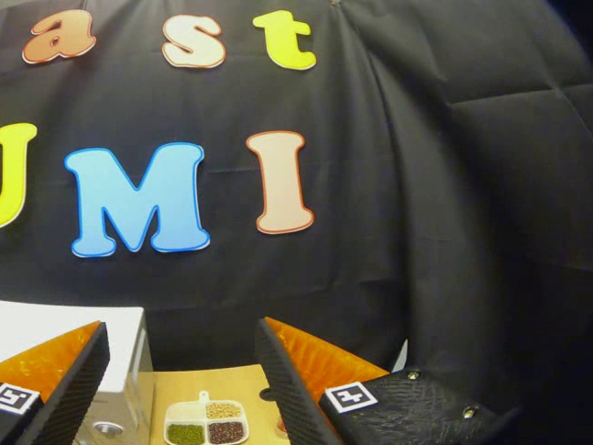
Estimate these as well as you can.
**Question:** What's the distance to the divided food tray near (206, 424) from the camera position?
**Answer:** about 0.417 m

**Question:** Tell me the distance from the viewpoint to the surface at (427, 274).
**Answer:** about 0.678 m

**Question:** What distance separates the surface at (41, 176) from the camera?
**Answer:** about 0.481 m

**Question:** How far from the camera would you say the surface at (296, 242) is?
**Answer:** about 0.786 m

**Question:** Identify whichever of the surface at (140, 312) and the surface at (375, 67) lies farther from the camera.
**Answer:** the surface at (375, 67)

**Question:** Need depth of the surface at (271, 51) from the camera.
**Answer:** about 0.746 m

